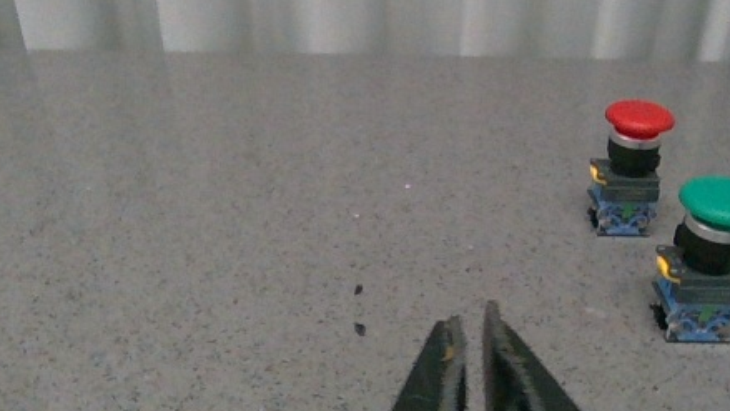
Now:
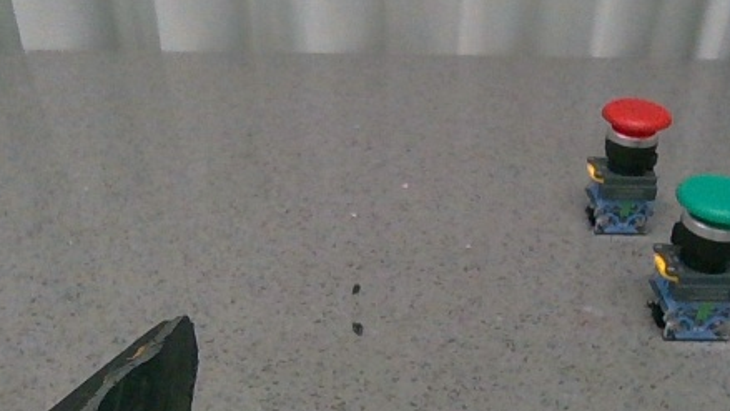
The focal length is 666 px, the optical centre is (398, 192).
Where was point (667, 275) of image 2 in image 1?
[670, 277]
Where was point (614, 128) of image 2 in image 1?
[617, 130]
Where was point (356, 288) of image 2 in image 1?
[359, 289]
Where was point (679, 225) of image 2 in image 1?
[682, 227]
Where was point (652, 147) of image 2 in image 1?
[655, 148]
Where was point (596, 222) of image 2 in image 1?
[598, 223]
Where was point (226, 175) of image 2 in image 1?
[229, 175]
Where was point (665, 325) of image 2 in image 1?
[668, 326]
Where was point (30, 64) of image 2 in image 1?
[33, 63]
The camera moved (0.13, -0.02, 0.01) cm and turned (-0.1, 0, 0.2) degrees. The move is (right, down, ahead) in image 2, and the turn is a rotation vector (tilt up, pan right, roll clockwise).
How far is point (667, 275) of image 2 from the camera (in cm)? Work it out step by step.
Same point in image 1: (670, 277)
Lens distortion: small
Without the rotation = (670, 277) rotated by (0.1, 0, -0.2) degrees = (670, 275)
Parallax in x = 670 − 667 = 3 px, too small to triangulate
Estimated depth ≈ 31.2 cm
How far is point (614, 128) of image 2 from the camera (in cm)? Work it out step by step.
Same point in image 1: (617, 130)
Lens distortion: small
Without the rotation = (617, 130) rotated by (0.1, 0, -0.2) degrees = (617, 128)
Parallax in x = 617 − 614 = 3 px, too small to triangulate
Estimated depth ≈ 37.9 cm
